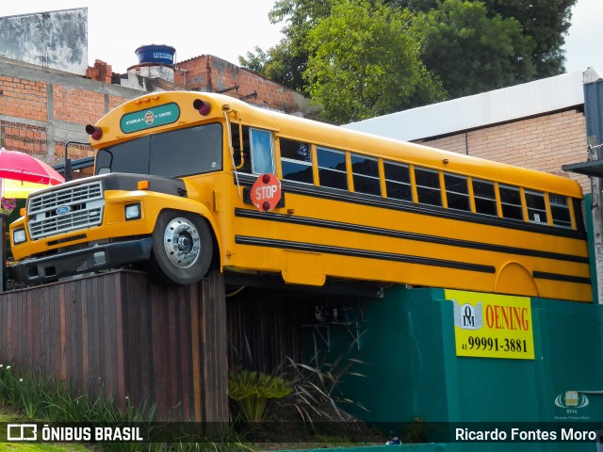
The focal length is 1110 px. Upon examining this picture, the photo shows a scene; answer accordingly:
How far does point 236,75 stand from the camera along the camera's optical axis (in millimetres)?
37469

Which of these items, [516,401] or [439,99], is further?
[439,99]

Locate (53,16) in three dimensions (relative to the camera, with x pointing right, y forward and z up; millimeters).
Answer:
(-7399, 33156, 6248)

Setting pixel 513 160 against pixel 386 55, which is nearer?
pixel 513 160

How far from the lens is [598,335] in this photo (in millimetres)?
18359

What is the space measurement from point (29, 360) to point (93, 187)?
224 cm

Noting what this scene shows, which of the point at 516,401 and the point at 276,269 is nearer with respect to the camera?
the point at 276,269

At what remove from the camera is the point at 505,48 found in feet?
131

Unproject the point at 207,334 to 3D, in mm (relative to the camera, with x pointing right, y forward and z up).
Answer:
(-1108, 13148, -1286)

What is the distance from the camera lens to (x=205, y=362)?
13.0 meters

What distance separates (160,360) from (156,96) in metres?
3.67

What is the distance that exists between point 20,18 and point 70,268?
2146 centimetres

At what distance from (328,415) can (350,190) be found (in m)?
3.06

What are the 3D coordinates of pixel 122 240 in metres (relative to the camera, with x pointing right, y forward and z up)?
(-2.06, 12.77, -0.17)

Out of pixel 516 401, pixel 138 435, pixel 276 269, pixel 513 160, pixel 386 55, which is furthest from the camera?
pixel 386 55

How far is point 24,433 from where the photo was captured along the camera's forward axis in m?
11.5

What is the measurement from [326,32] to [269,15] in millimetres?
8931

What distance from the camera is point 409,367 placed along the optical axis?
15.6m

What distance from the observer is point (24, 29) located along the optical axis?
107 ft

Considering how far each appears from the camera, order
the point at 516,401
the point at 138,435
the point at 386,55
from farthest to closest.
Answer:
1. the point at 386,55
2. the point at 516,401
3. the point at 138,435

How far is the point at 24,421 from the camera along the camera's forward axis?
39.5 ft

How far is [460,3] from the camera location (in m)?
40.2

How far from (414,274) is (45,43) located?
20609 millimetres
